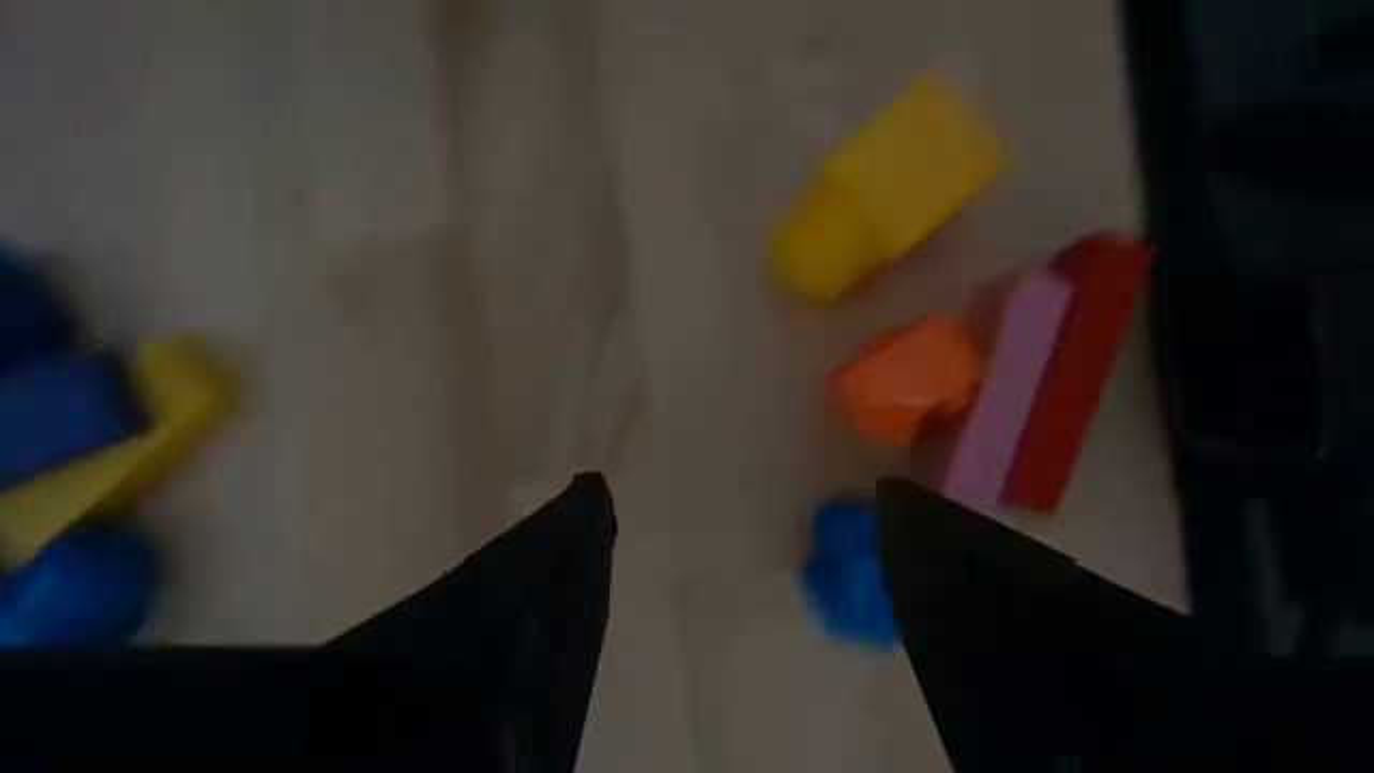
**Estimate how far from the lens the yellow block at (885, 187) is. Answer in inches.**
7.0 in

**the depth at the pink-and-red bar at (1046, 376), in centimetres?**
18.5 cm

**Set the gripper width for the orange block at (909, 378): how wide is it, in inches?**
1.5 in

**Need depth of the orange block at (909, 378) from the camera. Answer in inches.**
7.1 in

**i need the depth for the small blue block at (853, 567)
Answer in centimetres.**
17.6 cm

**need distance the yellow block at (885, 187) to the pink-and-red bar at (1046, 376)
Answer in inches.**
2.6 in

